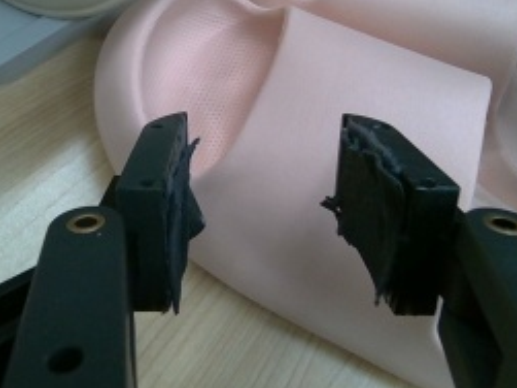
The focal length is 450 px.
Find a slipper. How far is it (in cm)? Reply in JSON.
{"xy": [252, 116], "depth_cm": 14.5}
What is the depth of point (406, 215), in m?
0.077
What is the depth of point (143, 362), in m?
0.152
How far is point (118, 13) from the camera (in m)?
0.210
